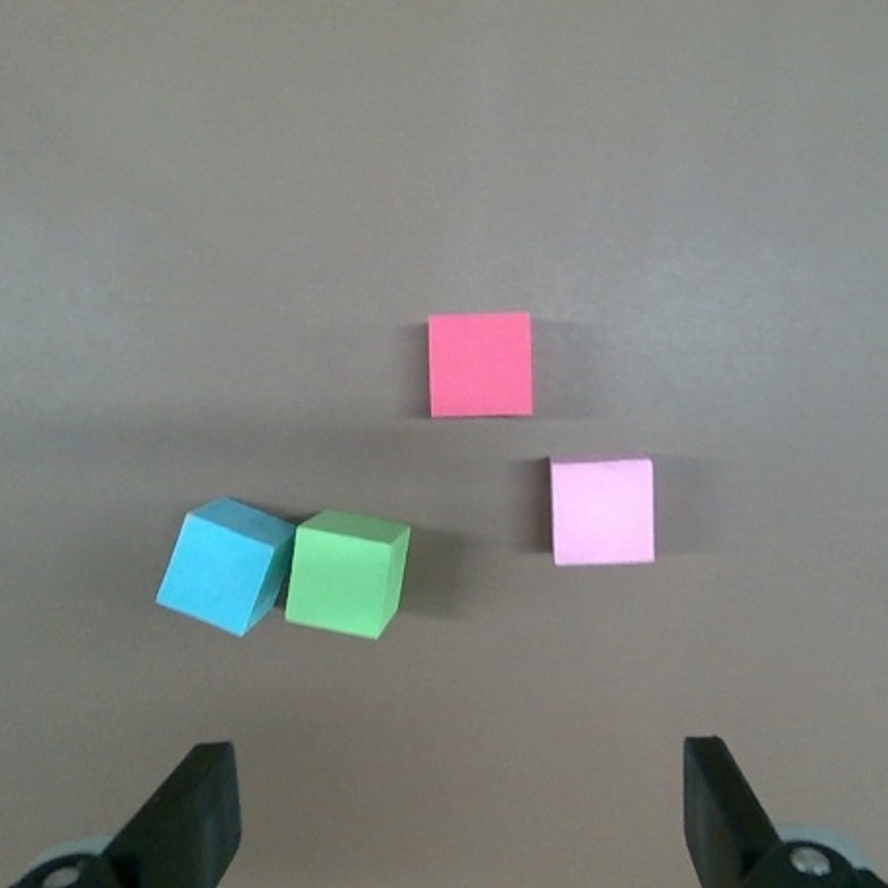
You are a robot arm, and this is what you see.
1. Someone meant to say 'the left one' of the blue block @ (230, 553) and the pink block @ (479, 351), as the camera sees them, but said 'the right one' by mistake. Which did they intend, the pink block @ (479, 351) or the blue block @ (230, 553)?
the blue block
2. Were the photo printed and hung upside down on a wall, which of the blue block @ (230, 553) or the pink block @ (479, 351) would be seen nearer the floor?
the pink block
3. After rotating the image 180 degrees, would the green block @ (347, 563) be shown higher than the pink block @ (479, 351)?
yes
4. In a per-half count of items, which half's total, right or left, does the blue block @ (230, 553) not add to?
right
